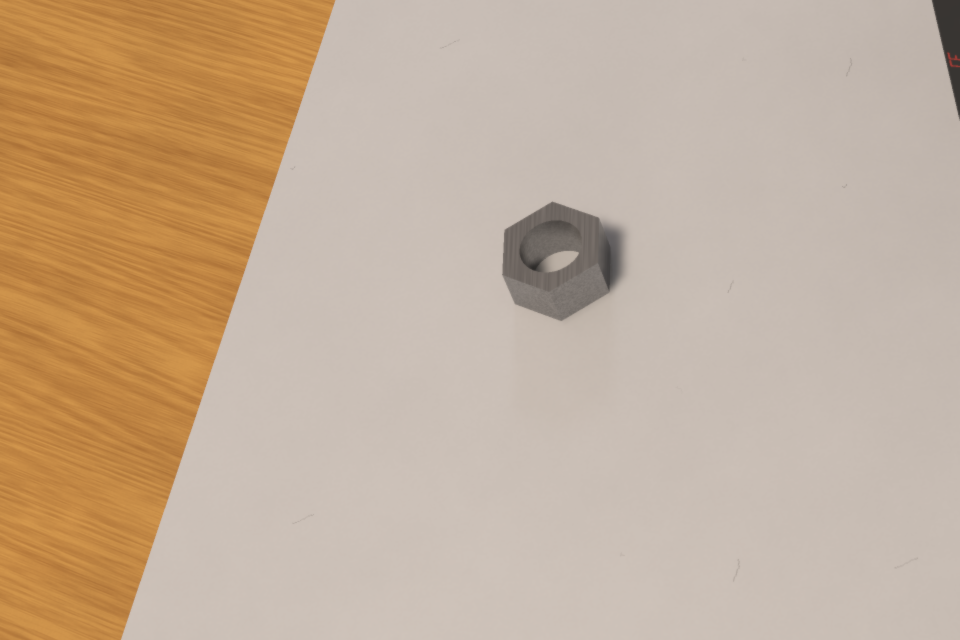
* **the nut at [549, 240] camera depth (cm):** 64.2
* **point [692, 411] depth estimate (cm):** 61.5
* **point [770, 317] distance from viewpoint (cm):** 62.3
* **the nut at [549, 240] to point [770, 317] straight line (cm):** 4.9
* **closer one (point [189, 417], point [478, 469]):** point [478, 469]
